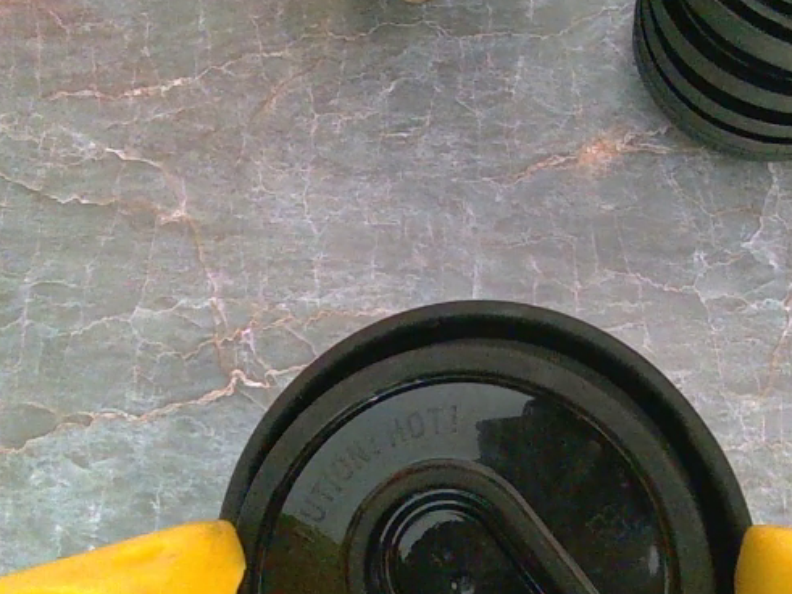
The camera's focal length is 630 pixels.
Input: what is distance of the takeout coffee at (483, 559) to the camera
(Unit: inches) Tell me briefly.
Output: About 3.6 inches.
